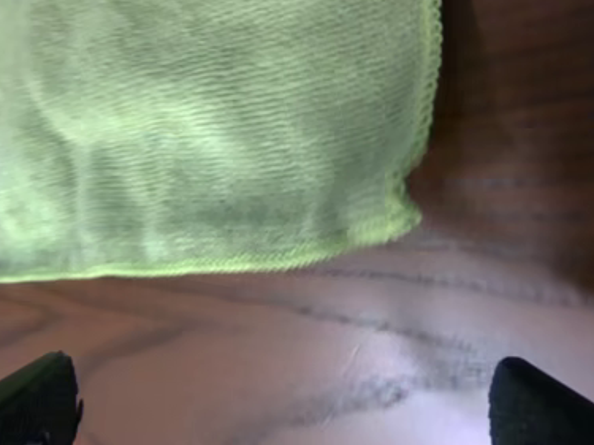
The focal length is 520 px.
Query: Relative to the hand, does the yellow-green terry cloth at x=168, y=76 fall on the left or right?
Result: left
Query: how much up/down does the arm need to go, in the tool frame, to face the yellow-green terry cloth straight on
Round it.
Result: up by 0.04 m
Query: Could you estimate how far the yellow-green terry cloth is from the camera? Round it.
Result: about 0.16 m
